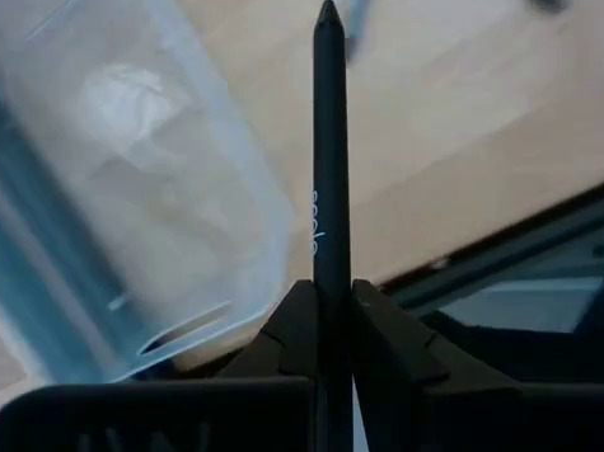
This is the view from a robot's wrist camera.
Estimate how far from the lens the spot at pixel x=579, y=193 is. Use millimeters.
about 229 millimeters
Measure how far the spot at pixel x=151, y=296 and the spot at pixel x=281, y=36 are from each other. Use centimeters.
about 18.8 centimeters
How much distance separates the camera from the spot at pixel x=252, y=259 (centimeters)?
about 26.3 centimeters
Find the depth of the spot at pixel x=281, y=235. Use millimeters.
about 255 millimeters
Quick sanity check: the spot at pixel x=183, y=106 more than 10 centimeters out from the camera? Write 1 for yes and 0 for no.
1
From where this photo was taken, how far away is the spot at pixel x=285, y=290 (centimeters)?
about 26.6 centimeters
